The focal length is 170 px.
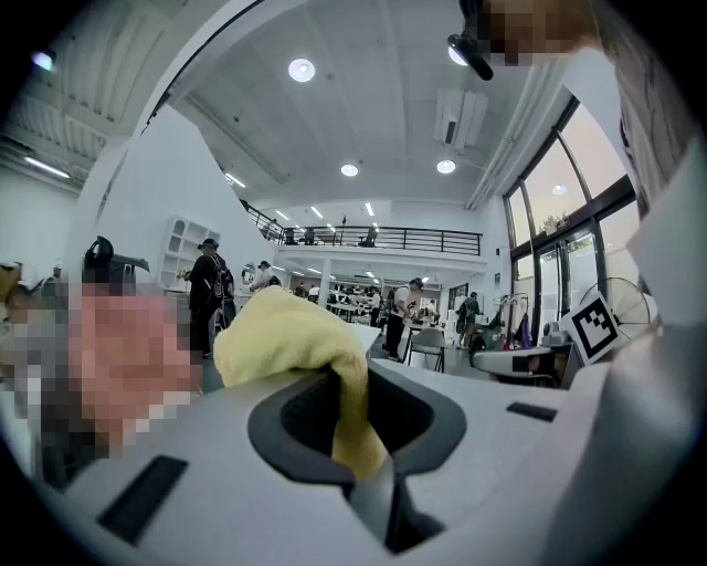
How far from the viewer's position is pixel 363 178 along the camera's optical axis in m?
5.803

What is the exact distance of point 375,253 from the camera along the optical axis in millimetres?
5675

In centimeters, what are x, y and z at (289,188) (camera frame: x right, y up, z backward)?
(-269.7, 399.1, -652.0)

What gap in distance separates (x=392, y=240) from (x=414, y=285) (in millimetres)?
3378

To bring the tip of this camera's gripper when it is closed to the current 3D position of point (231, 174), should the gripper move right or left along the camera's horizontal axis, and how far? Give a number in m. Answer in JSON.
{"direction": "left", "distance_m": 5.155}

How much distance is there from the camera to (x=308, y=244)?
6852 millimetres

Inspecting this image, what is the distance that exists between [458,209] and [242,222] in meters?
7.027

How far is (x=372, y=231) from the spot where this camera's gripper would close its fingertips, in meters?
6.399

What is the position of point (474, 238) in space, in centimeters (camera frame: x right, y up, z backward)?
(440.5, 148.4, -509.7)

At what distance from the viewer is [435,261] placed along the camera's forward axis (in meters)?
5.219

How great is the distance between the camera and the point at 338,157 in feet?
17.161

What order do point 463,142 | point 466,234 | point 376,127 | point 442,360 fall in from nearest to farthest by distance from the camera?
point 442,360 → point 463,142 → point 376,127 → point 466,234

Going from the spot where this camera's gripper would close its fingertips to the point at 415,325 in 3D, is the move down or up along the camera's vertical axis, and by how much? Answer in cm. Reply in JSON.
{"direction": "down", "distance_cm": 72.4}

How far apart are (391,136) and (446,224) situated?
3566 mm

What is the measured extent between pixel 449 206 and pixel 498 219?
2023 mm

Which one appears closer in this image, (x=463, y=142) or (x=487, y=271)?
(x=463, y=142)

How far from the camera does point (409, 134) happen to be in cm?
387.2

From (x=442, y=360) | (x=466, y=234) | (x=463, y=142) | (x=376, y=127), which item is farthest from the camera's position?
(x=466, y=234)

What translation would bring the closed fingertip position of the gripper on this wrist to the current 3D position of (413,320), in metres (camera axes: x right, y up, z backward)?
(1.154, -0.707, -2.853)

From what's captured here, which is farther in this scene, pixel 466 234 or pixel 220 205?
pixel 466 234

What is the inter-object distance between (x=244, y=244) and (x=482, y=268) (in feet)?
23.106

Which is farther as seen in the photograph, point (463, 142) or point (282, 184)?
point (282, 184)

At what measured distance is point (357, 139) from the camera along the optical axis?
443.2 centimetres

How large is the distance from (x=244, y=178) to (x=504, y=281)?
10.195 metres

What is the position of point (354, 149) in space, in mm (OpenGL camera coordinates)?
(83, 4426, -4833)

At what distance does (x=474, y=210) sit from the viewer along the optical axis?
5221 mm

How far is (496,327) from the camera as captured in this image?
347.1 cm
